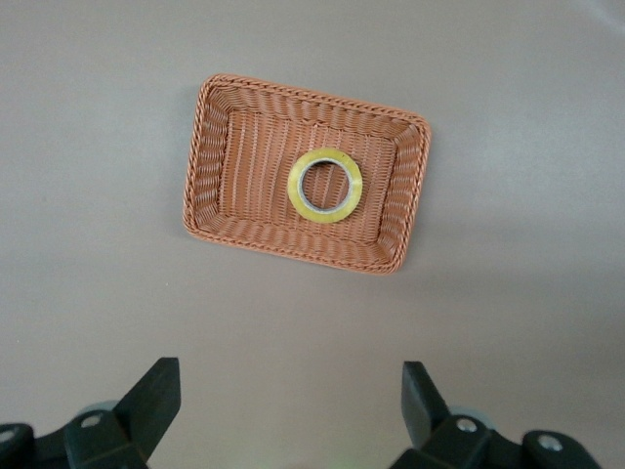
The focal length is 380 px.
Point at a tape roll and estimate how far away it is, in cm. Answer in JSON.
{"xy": [319, 155], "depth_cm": 58.5}
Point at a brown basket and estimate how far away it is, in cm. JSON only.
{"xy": [257, 126], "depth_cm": 60.9}
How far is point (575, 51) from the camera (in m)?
0.585
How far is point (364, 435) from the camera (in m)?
0.689
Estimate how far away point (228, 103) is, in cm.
58.7
